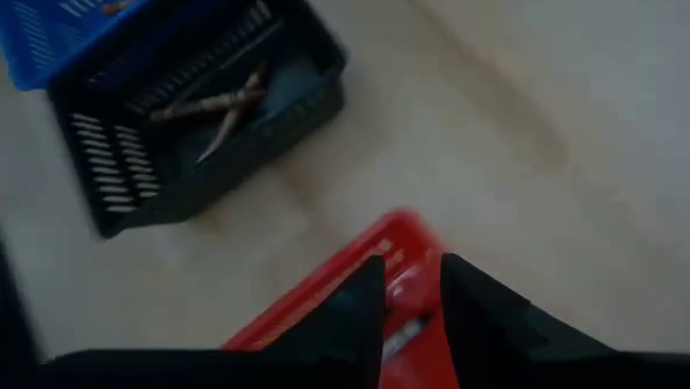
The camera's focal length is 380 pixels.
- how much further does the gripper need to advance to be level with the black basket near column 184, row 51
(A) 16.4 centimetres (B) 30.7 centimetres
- (A) 16.4 centimetres
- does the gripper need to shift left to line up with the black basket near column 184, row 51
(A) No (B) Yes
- (B) Yes
